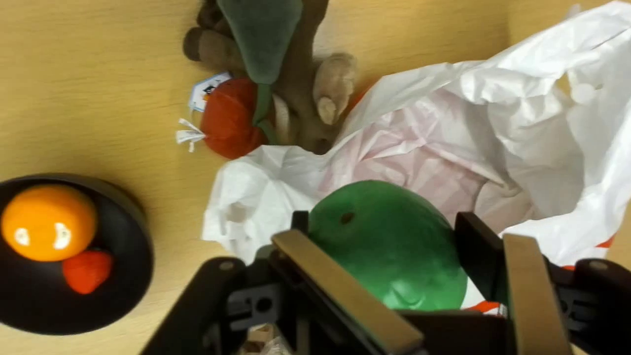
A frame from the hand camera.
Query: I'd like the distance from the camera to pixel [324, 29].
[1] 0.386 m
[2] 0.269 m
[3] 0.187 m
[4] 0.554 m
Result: [1] 0.386 m
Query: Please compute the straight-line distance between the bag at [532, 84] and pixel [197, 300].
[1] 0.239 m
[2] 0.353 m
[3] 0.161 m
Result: [2] 0.353 m
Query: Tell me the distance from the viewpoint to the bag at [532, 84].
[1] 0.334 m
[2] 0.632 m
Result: [1] 0.334 m
